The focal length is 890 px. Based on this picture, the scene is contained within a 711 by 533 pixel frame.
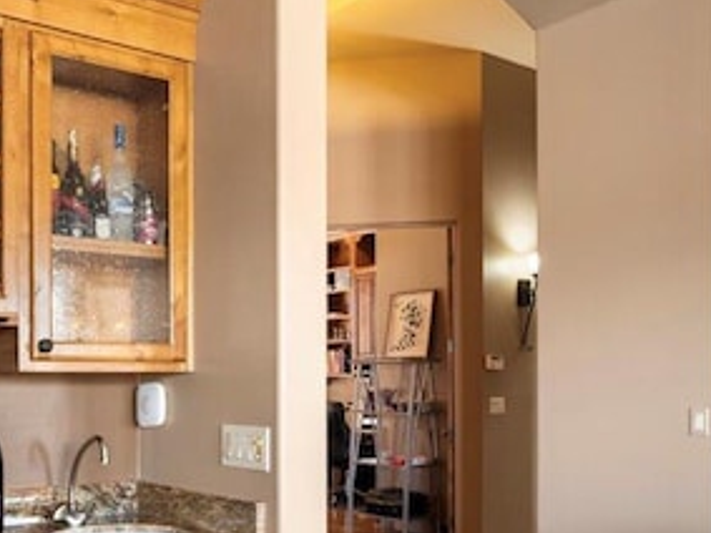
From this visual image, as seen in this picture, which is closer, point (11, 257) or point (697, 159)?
point (11, 257)

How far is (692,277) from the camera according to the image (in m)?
3.95

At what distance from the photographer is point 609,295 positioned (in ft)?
13.8

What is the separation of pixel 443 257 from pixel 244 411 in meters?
4.84

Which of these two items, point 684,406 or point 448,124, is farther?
point 448,124

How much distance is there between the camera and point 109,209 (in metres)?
2.47

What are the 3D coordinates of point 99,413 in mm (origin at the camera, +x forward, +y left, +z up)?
(2631, 792, -452)

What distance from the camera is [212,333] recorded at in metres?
2.46

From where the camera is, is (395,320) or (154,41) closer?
(154,41)

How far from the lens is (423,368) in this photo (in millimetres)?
7283

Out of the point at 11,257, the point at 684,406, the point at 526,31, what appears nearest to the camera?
the point at 11,257

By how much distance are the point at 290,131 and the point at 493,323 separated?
459 centimetres

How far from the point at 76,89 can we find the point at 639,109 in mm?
2645

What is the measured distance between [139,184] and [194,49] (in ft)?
1.40

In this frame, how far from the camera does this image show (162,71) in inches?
100

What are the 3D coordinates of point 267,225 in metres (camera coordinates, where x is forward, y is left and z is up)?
(2.32, 0.23, 0.11)

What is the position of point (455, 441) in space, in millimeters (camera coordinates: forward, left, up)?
(6576, -709, -1279)

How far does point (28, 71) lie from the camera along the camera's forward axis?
7.38 feet

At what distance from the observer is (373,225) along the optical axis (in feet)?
23.6

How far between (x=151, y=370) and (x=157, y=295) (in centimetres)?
22

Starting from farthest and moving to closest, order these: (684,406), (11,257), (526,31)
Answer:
(526,31), (684,406), (11,257)

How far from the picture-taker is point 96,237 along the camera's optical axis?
2.40m

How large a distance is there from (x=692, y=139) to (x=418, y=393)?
3726mm
